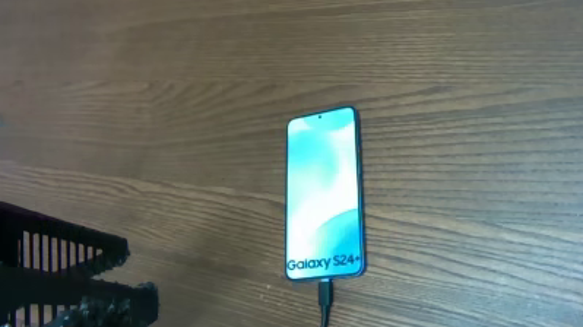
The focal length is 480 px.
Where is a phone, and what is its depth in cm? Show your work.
Pixel: (325, 227)
Edges: (325, 111), (325, 278)
Size in the image = 278 - 111 = 167 px
Physical size ≈ 15.7 cm
Distance from the camera = focal length * physical size / size in the image = 480 * 15.7 / 167 = 45.1 cm
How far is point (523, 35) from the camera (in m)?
0.421
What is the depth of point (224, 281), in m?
0.453
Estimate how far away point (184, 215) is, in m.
0.497
